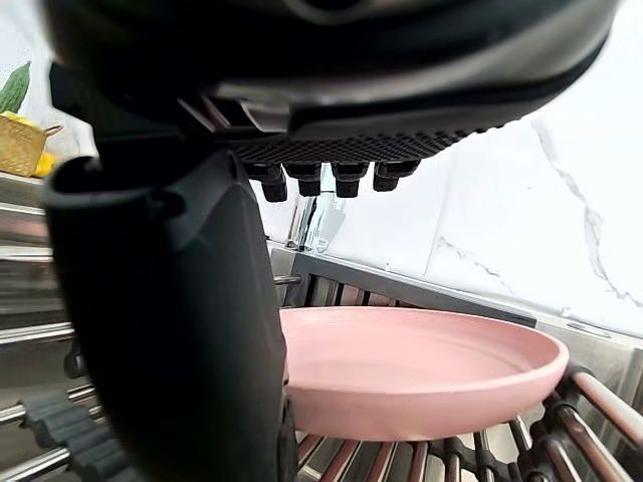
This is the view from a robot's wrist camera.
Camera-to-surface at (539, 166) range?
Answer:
15.5 in
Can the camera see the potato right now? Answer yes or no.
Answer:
No
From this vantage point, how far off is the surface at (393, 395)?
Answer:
3.2 in
